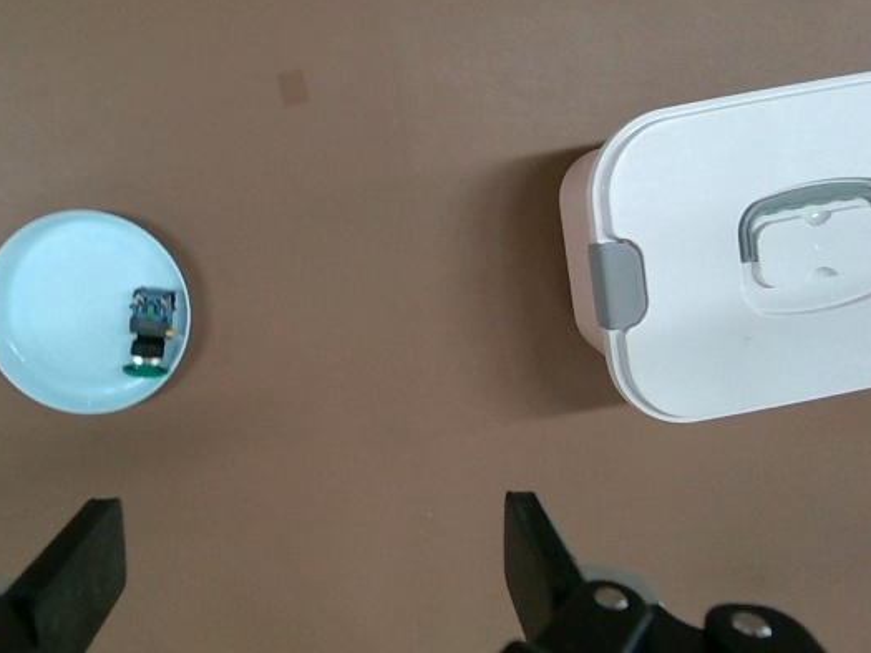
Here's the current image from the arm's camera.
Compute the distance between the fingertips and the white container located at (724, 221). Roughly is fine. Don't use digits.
Forty-two centimetres
